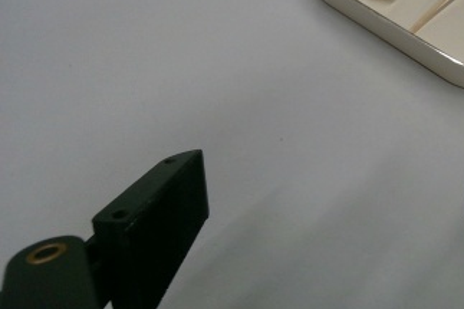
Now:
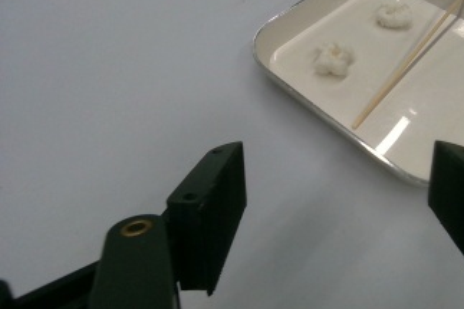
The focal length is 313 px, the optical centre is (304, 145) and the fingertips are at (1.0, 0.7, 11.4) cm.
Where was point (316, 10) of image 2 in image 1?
out of view
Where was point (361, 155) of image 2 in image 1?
[423, 70]
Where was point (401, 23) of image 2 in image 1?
out of view
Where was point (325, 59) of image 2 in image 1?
out of view
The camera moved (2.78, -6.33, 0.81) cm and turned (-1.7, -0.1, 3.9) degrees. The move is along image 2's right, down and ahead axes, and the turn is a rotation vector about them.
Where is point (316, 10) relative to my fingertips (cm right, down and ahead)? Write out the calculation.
Match in image 1: out of view, so can't triangulate
Depth by eye ≈ 21.9 cm
Right of the camera = (x - centre x) · depth / focal length = (316 - 304) · 21.9 / 313 = 0.8 cm
Down from the camera = (y - centre y) · depth / focal length = (10 - 145) · 21.9 / 313 = -9.4 cm
From the fingertips = (right, down, depth) - fingertips = (0.8, -9.4, 21.9) - (1.0, 0.7, 11.4) = (-0.2, -10.1, 10.5) cm
Would closing now pinch that exact spot? no
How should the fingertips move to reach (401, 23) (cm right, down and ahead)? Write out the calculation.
Match in image 1: out of view, so can't triangulate
Depth by eye ≈ 21.5 cm
Right of the camera = (x - centre x) · depth / focal length = (401 - 304) · 21.5 / 313 = 6.7 cm
Down from the camera = (y - centre y) · depth / focal length = (23 - 145) · 21.5 / 313 = -8.4 cm
From the fingertips = (right, down, depth) - fingertips = (6.7, -8.4, 21.5) - (1.0, 0.7, 11.4) = (5.7, -9.1, 10.1) cm
Would closing now pinch that exact spot? no
